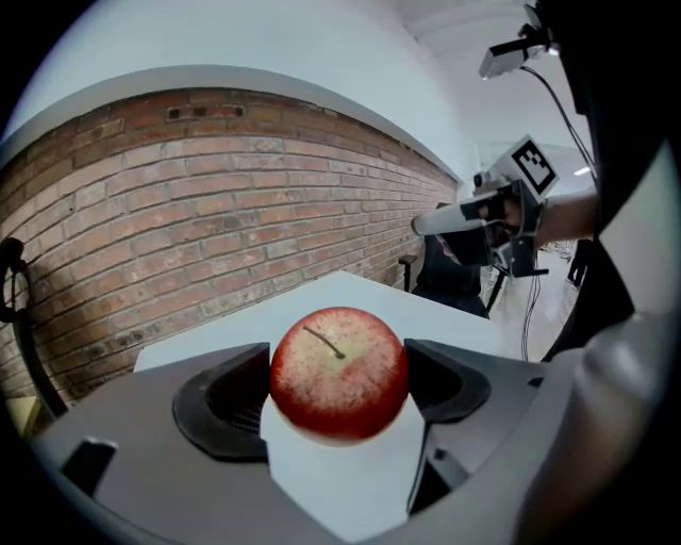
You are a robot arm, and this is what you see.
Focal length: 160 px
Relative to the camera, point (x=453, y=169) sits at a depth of 133.5 cm.
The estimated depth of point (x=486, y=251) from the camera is 16.6 cm.
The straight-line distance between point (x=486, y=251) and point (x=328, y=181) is 55.4 cm.
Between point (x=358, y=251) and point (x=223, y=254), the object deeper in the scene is point (x=358, y=251).
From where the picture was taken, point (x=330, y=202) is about 58.6 cm away.
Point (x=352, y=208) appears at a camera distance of 67.0 cm.
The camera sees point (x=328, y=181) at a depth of 55.7 cm.
